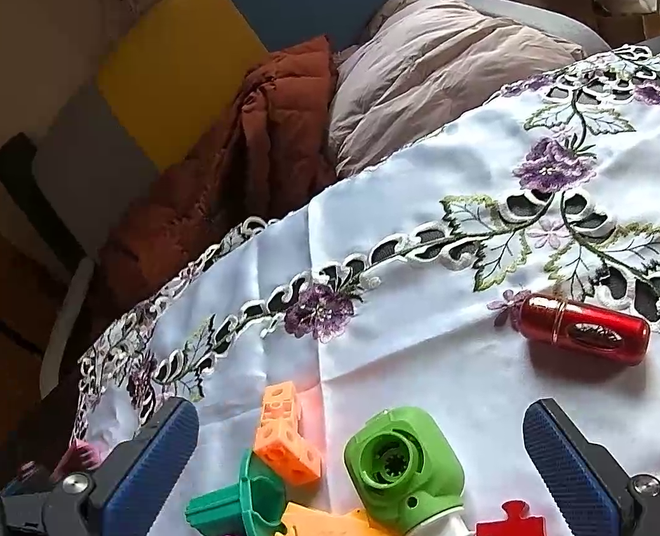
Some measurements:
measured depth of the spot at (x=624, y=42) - 56 cm
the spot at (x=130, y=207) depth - 80 cm
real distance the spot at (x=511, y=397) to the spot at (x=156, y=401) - 31 cm
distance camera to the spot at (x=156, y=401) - 33 cm
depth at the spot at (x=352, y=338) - 26 cm
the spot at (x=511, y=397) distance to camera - 18 cm
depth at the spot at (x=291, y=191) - 55 cm
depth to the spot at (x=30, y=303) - 115 cm
